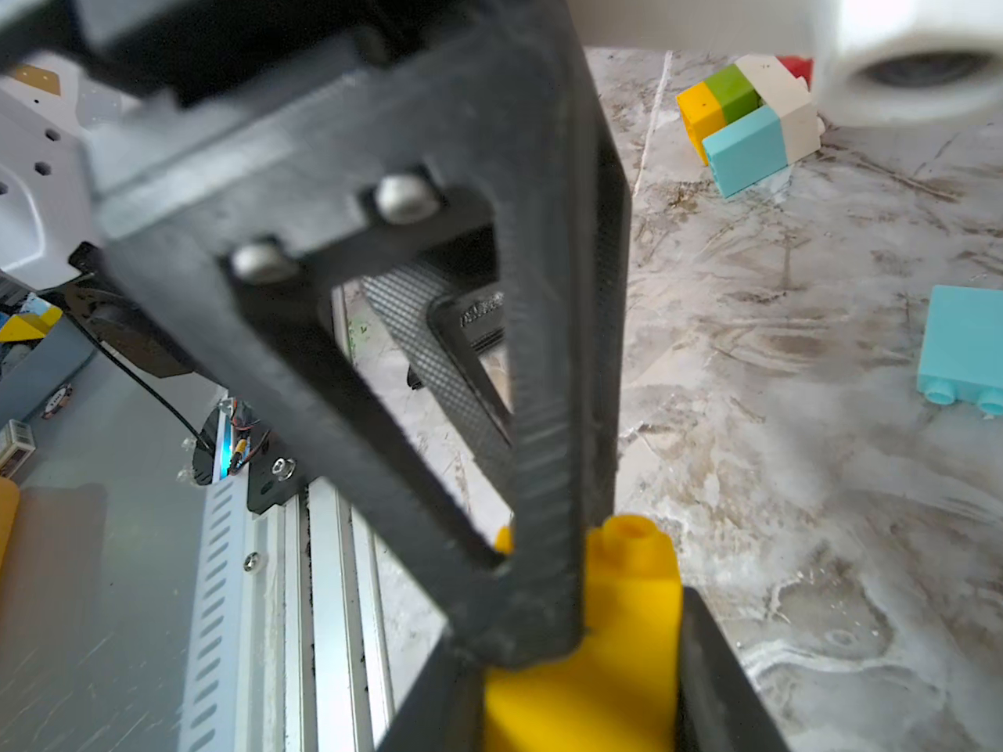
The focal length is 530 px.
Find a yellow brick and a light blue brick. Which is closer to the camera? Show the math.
Yellow brick: at (597, 696), depth ≈ 7.5 cm
Light blue brick: at (976, 345), depth ≈ 19.2 cm
Depths: 7.5 < 19.2
Closer to the camera: yellow brick
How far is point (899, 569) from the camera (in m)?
0.18
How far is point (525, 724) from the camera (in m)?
0.07
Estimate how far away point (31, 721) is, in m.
0.33
